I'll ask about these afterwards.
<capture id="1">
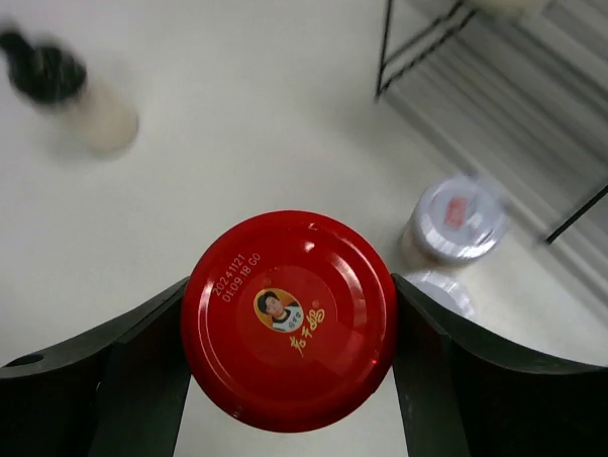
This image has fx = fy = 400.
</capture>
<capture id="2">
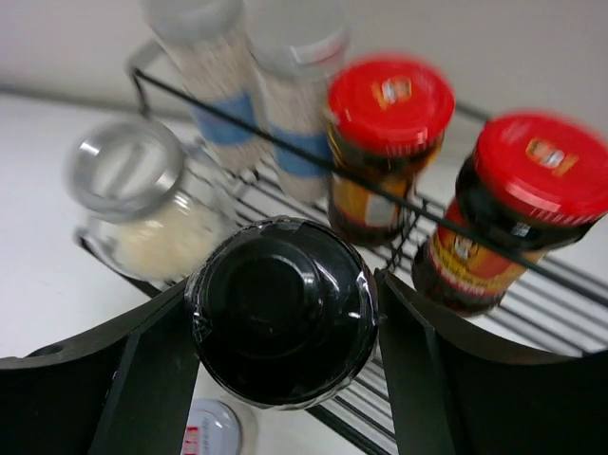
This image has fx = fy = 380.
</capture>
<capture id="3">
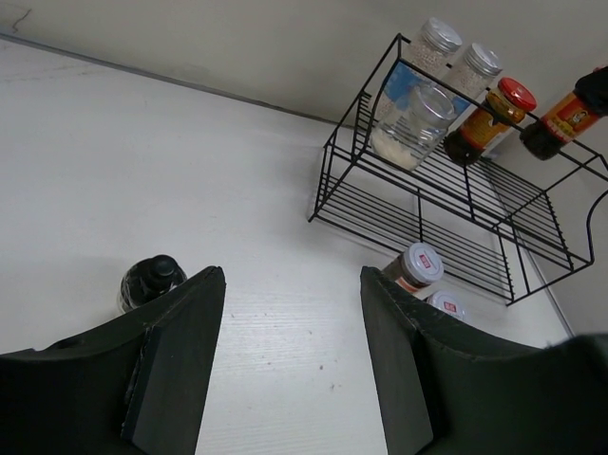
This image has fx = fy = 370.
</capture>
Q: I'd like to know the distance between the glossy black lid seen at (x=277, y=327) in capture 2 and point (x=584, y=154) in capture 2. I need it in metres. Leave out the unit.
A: 0.165
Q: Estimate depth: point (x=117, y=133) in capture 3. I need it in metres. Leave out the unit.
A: 0.539
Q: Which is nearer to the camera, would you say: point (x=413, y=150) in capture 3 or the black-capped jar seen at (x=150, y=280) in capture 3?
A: black-capped jar seen at (x=150, y=280) in capture 3
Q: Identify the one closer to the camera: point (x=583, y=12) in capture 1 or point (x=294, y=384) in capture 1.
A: point (x=294, y=384) in capture 1
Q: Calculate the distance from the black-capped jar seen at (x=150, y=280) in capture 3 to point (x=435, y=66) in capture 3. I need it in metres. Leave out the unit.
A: 0.455
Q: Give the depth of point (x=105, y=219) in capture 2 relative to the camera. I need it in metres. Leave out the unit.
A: 0.226
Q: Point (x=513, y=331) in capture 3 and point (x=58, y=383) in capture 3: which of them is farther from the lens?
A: point (x=513, y=331) in capture 3
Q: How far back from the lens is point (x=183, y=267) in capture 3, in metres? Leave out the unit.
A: 0.470
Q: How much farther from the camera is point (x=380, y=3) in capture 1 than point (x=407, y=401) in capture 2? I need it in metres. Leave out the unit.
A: 0.347
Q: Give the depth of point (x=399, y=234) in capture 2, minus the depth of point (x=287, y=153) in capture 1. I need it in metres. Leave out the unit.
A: -0.117
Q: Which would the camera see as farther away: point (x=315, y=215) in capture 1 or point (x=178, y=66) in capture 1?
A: point (x=178, y=66) in capture 1
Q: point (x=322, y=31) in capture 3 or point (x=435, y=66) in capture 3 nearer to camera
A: point (x=435, y=66) in capture 3
